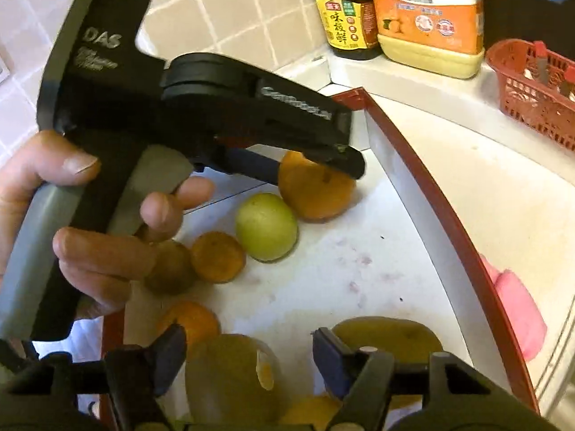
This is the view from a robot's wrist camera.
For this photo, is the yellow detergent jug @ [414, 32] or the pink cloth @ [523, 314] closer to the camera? pink cloth
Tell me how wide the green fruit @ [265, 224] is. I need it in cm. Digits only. 4.3
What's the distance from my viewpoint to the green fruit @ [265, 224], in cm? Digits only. 22.7
